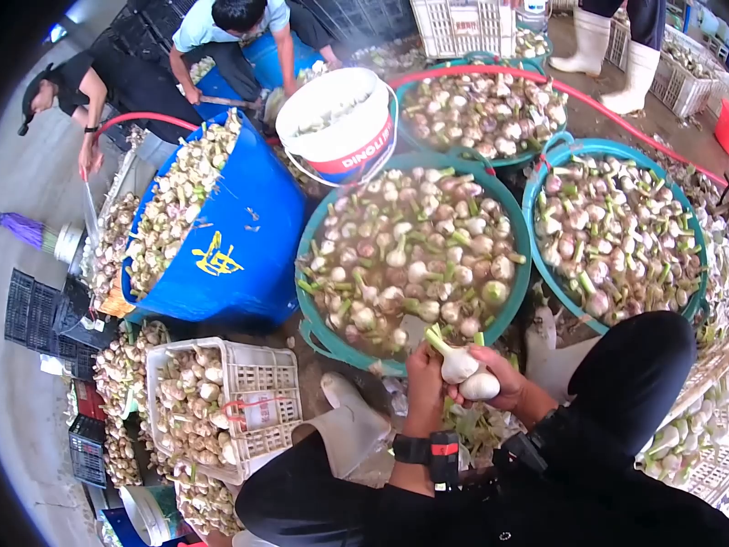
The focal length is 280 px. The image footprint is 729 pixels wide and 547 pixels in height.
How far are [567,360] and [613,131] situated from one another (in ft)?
3.070

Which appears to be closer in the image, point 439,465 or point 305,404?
point 439,465

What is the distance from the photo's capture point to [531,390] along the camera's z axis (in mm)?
296

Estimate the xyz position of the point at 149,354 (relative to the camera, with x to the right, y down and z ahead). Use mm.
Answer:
(-784, 270, 759)

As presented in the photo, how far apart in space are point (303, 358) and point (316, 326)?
0.780 feet

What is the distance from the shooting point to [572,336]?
1.776 ft

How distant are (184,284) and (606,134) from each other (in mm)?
1357

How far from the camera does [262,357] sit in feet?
2.268

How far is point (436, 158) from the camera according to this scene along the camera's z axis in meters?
0.646

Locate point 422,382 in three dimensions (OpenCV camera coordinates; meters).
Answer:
(0.074, 0.142, 0.344)

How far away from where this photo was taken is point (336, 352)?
23.44 inches

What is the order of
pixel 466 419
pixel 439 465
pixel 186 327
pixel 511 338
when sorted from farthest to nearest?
pixel 186 327 → pixel 511 338 → pixel 466 419 → pixel 439 465

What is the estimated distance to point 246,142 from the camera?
0.594 m

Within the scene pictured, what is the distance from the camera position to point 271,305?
77.6cm

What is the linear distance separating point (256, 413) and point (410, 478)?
0.470m

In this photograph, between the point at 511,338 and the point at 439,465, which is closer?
the point at 439,465

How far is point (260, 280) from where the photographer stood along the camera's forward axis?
69.9cm

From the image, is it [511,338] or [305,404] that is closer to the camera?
[511,338]

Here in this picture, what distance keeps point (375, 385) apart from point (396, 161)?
23.63 inches

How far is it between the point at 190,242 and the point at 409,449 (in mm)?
540

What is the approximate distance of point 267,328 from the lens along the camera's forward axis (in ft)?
2.850

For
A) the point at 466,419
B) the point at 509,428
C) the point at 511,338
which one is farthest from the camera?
the point at 511,338

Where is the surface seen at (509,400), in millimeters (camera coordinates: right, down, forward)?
(189, 167, 307)
